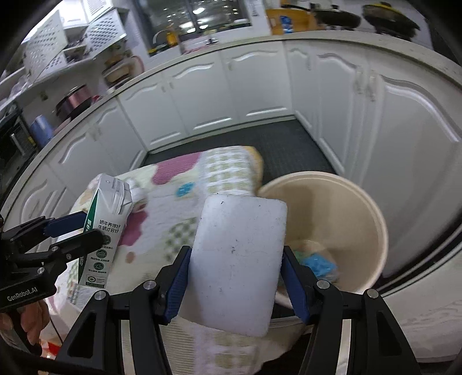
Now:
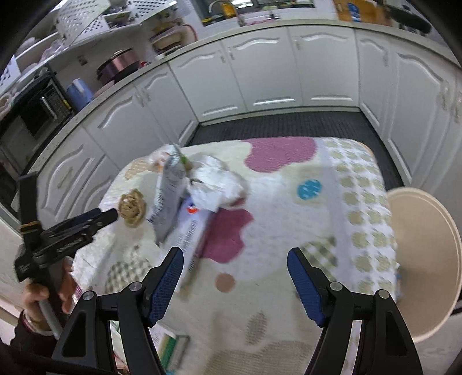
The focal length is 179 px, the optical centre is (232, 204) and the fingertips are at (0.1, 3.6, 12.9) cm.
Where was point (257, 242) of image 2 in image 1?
[149, 229]
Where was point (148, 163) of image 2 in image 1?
[89, 189]
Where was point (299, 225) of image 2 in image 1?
[174, 214]
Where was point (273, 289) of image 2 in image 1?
[154, 256]
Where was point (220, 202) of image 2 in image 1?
[131, 209]
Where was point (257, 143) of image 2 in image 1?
[162, 164]
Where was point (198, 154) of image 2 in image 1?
[125, 179]
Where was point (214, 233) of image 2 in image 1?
[127, 228]
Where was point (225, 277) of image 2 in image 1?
[130, 254]
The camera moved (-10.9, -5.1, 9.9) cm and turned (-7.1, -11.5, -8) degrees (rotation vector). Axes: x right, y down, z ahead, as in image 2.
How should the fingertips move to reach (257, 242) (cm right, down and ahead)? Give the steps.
Match in image 1: (149, 229)
Lens distortion: too large to triangulate
Depth by eye ≈ 19.1 cm
Right of the camera ≈ 2.8 cm
Down from the camera ≈ 4.2 cm
Offset = (right, down, depth) − fingertips = (2.8, 4.2, 19.1) − (0.1, 3.6, 12.9) = (2.7, 0.6, 6.2) cm
Between the fingers? no
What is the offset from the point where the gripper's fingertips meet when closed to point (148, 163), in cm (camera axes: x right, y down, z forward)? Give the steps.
Match in image 1: (89, 189)
Lens distortion: too large to triangulate
Depth by eye ≈ 24.2 cm
Right of the camera ≈ -12.5 cm
Down from the camera ≈ -6.1 cm
Offset = (right, down, depth) − fingertips = (-12.5, -6.1, 24.2) − (0.1, 3.6, 12.9) = (-12.6, -9.7, 11.3) cm
Between the fingers? no
